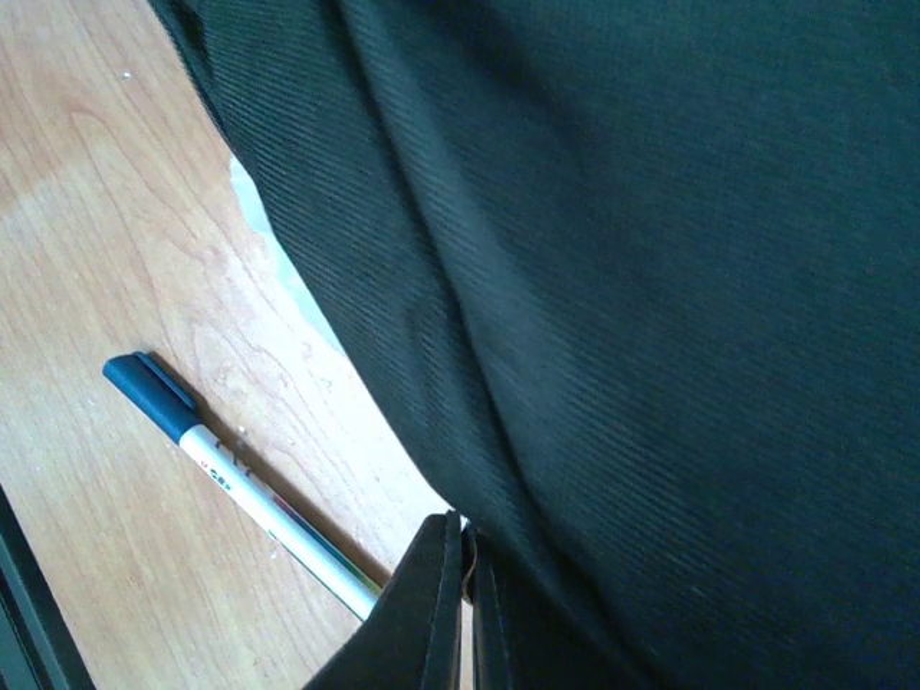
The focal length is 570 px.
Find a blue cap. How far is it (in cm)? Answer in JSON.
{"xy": [135, 374], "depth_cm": 19.5}
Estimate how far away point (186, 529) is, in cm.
20.3
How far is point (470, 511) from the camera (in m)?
0.085
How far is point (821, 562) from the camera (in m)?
0.084
